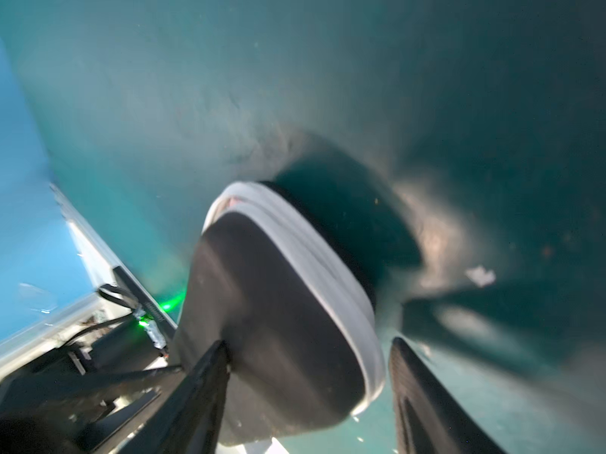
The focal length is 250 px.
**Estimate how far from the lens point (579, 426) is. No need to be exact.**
8 centimetres

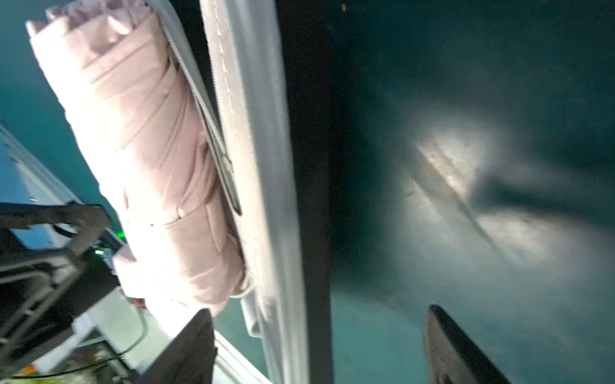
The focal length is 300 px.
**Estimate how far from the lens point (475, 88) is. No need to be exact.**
9 centimetres

